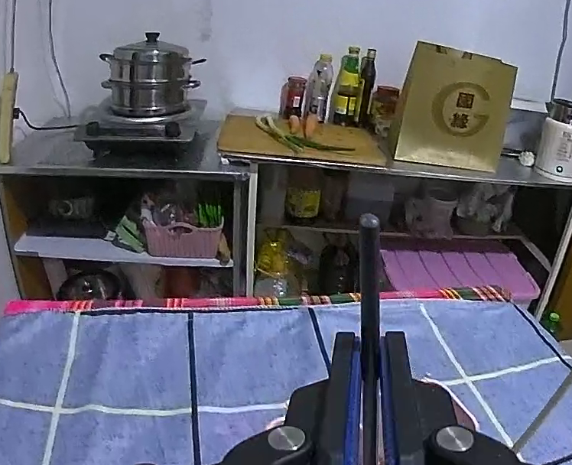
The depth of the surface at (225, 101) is 61.0in.
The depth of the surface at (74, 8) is 53.6in.
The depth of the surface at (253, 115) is 58.7in.
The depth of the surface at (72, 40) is 55.5in.
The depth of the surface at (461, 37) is 57.5in.
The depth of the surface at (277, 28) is 57.0in.
